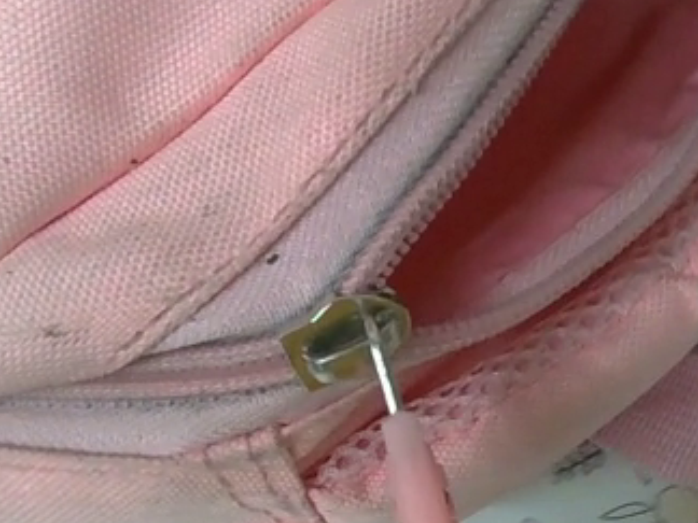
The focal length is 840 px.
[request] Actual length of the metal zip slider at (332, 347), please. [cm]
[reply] Approximately 1.3 centimeters
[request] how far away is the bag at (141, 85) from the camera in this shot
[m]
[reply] Approximately 0.085 meters
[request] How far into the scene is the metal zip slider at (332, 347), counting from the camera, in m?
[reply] Approximately 0.091 meters
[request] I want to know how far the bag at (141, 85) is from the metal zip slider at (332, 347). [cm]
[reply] Approximately 3.3 centimeters
